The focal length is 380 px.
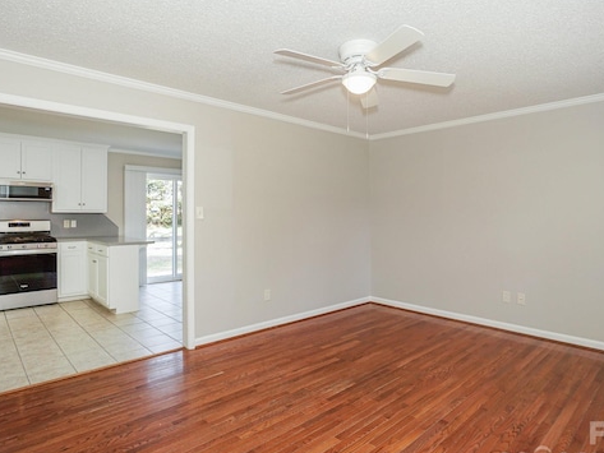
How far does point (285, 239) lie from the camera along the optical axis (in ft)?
15.0

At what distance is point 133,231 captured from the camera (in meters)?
6.82

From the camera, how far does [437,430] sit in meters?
2.30

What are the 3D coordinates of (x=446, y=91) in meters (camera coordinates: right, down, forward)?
(1.34, -1.25, 3.45)

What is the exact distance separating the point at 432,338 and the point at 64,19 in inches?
159

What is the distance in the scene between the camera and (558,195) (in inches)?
149

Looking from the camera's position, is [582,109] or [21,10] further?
[582,109]

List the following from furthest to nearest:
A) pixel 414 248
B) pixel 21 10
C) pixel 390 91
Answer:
pixel 414 248 → pixel 390 91 → pixel 21 10

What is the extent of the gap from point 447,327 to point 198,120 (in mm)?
3537

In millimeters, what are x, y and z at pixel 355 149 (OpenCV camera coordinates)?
(768, -1089, 5347)

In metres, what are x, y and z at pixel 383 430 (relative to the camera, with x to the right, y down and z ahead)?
(0.50, 1.25, 2.32)

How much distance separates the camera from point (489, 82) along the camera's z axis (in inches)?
126

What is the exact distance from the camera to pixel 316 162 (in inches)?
191

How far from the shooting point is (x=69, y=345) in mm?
3809

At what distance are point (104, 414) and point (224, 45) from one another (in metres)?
2.58

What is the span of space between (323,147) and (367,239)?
150 cm

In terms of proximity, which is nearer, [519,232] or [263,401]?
[263,401]

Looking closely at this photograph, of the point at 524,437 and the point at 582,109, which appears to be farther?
the point at 582,109

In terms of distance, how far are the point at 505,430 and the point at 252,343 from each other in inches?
92.7

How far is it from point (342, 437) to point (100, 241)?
4.46 metres

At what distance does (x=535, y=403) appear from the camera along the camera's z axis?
259cm

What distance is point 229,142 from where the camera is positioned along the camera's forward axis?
397 centimetres

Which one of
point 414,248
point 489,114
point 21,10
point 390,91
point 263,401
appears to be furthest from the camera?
point 414,248
